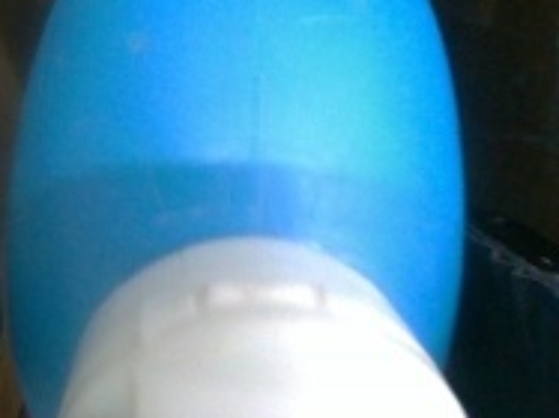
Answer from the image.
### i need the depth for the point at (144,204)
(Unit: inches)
Approx. 2.8 inches

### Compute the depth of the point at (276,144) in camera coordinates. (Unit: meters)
Approx. 0.073 meters

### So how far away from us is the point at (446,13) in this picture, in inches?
Approx. 5.6 inches

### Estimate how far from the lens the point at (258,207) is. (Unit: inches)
Approx. 2.8 inches

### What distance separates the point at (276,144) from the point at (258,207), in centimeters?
Approx. 0.7 centimeters

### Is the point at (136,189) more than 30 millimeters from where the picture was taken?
Yes

